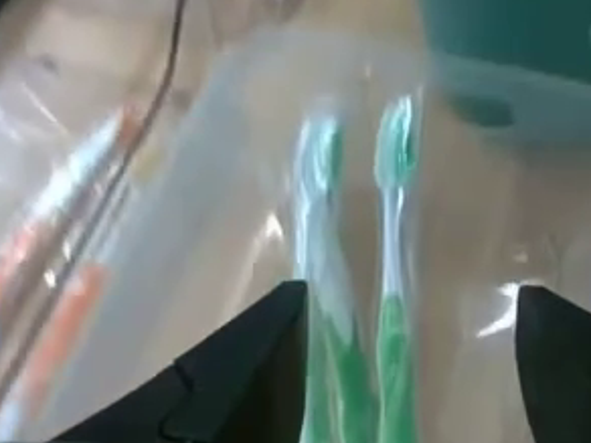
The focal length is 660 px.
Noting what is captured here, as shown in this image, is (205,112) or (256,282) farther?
(205,112)

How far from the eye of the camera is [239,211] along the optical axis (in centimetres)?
28.5

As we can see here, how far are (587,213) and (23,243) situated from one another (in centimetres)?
23.9

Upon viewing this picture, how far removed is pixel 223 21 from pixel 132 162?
88 mm

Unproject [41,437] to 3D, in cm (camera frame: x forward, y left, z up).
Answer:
(25.7, 9.5, -8.2)

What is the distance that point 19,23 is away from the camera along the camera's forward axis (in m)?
0.353

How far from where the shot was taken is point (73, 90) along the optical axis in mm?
328

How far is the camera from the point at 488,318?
251mm

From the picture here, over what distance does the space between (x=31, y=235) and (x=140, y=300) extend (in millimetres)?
59

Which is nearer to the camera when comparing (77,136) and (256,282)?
(256,282)

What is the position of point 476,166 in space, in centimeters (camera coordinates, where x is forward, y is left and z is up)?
(27.9, -7.9, 2.4)

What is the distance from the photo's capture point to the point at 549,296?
0.096 metres

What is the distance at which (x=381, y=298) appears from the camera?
25.6cm

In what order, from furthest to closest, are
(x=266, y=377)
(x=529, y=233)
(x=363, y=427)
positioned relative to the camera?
(x=529, y=233) > (x=363, y=427) > (x=266, y=377)

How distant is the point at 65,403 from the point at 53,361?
0.059 ft

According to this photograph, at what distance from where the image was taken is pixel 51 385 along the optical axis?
0.266m

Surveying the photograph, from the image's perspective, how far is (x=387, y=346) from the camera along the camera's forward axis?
240 mm

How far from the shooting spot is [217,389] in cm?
7.1

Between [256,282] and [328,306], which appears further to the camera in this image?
[256,282]

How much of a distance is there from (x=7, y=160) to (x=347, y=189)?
0.522 ft

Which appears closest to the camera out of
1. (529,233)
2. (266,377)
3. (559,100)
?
(266,377)

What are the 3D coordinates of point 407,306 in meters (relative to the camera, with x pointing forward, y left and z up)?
(0.253, -0.044, -0.033)

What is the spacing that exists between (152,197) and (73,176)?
4.0 centimetres
